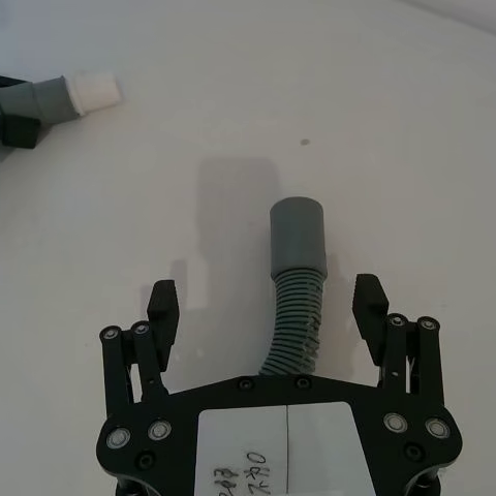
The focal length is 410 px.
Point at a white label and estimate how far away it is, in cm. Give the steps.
Pixel: (259, 433)
Edge pixels: (197, 448), (362, 448)
Apparent size = 362 - 197 = 165 px
Actual size: about 4.1 cm
Depth = focal length * actual size / apparent size = 410 * 4.1 / 165 = 10.2 cm
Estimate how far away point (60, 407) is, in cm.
19.9
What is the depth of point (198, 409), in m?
0.110
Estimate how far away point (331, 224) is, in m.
0.254
